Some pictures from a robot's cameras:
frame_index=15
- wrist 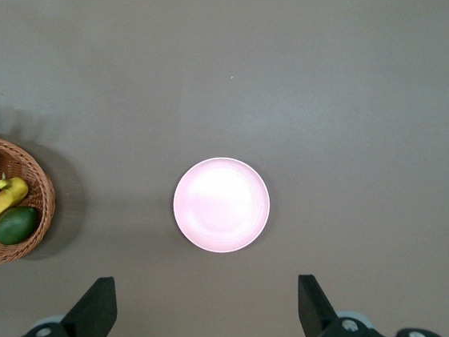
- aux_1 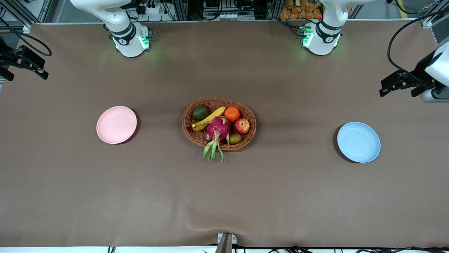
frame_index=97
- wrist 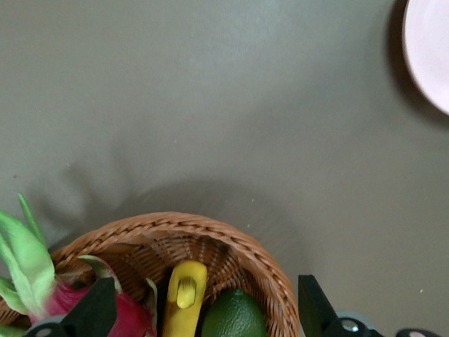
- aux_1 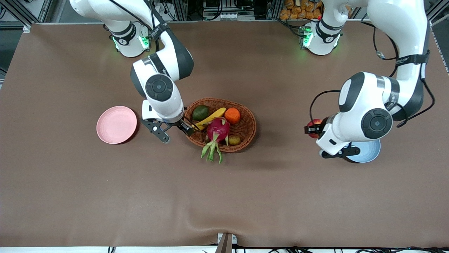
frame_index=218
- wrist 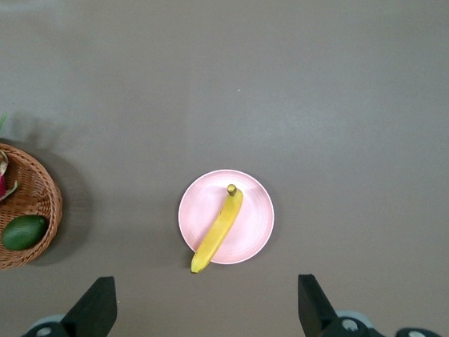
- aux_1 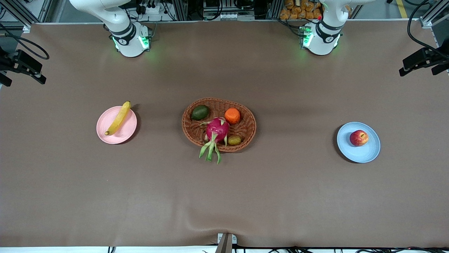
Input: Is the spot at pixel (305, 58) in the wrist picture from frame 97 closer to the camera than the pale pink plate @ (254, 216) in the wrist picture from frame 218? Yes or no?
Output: Yes.
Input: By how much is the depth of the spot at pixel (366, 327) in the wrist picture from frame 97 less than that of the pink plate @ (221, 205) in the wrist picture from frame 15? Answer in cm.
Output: 54.8 cm.
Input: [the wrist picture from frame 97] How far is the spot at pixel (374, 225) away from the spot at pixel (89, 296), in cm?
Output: Around 32.9 cm.
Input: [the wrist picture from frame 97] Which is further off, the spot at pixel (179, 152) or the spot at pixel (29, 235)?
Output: The spot at pixel (179, 152).
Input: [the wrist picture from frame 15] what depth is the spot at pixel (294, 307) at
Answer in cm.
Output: Around 67.1 cm.
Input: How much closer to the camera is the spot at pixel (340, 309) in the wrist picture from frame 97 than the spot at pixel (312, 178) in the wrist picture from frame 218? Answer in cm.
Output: 28.6 cm.
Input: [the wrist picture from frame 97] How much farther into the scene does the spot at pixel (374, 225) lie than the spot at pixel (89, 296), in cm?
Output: Around 23.2 cm.
